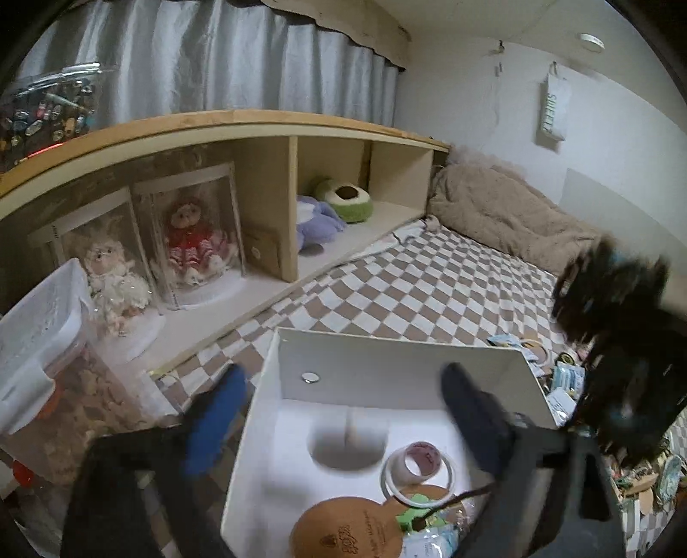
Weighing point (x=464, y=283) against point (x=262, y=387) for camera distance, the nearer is point (x=262, y=387).
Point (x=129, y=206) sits 254 millimeters from the camera.
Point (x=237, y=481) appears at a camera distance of 123 millimeters.
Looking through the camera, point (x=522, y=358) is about 231 millimeters away.
